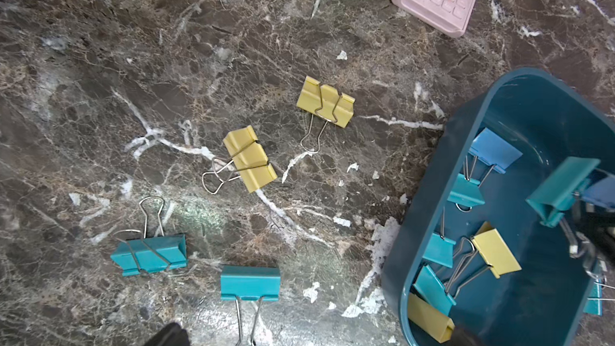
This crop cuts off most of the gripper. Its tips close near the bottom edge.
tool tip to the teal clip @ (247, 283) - 5.9 inches
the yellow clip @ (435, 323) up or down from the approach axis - down
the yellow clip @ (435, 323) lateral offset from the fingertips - right by 4.1 inches
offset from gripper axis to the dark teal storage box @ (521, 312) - right by 7.8 inches / down by 5.2 inches
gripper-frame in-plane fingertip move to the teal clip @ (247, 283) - left by 2.3 inches / down by 3.4 inches
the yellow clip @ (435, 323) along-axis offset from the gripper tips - 3.7 inches
